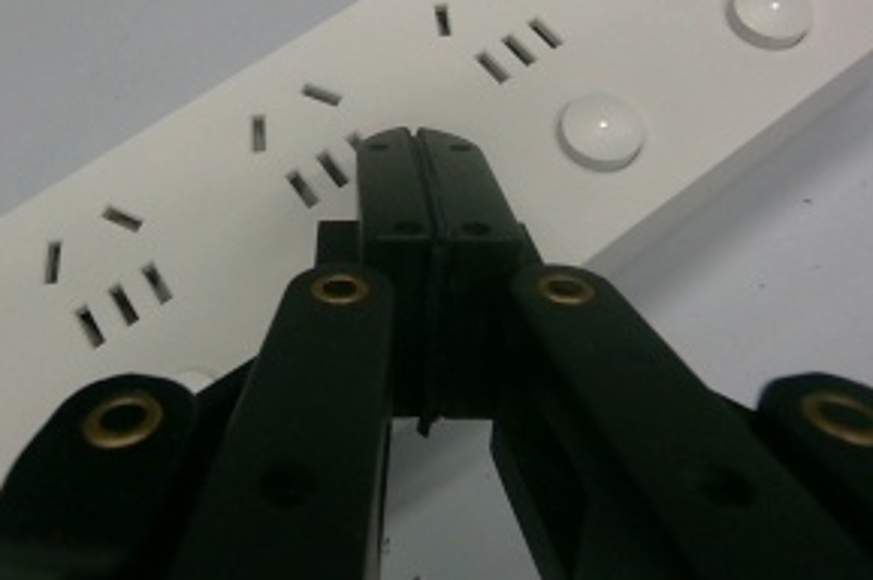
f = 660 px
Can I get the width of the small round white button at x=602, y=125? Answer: 1.4 centimeters
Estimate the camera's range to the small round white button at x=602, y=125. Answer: 11.3 centimeters
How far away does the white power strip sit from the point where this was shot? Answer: 12.2 centimeters
